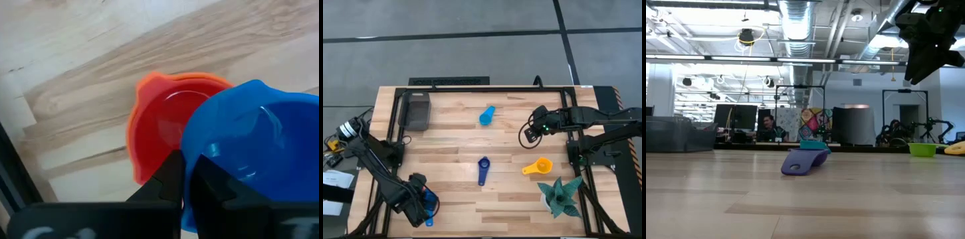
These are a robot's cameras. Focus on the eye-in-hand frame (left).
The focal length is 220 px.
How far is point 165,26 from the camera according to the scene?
0.16 m

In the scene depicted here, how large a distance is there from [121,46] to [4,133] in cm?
12.6

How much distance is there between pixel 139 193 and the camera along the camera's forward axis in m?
0.06

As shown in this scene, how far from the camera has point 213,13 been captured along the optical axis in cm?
16.1

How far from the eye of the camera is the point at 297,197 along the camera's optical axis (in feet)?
0.36

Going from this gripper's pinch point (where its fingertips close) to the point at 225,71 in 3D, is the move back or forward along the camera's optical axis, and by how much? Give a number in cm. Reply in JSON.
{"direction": "forward", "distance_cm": 6.6}

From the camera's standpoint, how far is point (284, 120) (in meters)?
0.12

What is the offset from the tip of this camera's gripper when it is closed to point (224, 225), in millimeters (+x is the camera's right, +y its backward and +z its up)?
(5, 53, -8)

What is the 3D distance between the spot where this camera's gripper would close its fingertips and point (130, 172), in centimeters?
10.4

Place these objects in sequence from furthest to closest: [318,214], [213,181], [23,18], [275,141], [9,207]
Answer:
[9,207], [23,18], [275,141], [213,181], [318,214]

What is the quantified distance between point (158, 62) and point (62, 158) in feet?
0.40

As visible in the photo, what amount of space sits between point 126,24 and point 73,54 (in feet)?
0.16

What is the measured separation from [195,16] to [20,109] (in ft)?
0.53

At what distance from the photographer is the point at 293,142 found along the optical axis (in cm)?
11.6

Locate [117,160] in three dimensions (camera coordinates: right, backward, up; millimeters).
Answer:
(-38, -197, -38)

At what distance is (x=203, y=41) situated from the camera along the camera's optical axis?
168 millimetres

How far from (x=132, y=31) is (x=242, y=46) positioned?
8.7cm

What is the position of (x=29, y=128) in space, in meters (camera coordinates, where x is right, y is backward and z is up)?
(-0.113, -0.187, -0.008)

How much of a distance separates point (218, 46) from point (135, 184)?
0.14 meters

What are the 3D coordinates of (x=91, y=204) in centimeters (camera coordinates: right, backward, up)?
(-1.1, -3.5, -1.4)

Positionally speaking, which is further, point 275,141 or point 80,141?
point 80,141

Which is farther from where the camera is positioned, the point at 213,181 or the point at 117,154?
the point at 117,154

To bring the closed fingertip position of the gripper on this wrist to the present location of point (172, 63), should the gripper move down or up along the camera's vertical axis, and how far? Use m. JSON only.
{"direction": "up", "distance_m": 0.065}

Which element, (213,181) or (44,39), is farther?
(44,39)

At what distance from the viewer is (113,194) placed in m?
0.21

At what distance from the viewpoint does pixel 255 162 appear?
4.85 inches

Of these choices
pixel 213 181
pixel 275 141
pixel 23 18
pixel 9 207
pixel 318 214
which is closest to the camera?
pixel 318 214
